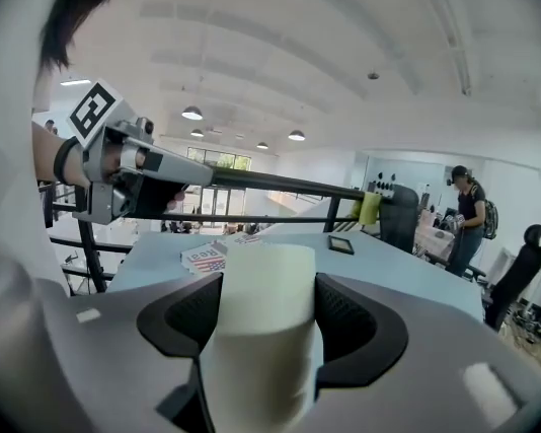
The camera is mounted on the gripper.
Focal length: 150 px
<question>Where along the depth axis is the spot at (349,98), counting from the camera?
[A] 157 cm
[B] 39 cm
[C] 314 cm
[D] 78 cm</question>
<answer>[C]</answer>
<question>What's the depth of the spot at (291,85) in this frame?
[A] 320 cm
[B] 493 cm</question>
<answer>[A]</answer>
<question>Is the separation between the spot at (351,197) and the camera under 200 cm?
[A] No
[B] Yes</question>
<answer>[B]</answer>
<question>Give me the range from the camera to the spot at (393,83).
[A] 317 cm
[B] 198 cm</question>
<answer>[B]</answer>
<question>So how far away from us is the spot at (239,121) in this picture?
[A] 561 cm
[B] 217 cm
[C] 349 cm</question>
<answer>[A]</answer>
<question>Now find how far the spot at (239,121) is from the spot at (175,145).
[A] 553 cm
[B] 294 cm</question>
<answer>[B]</answer>
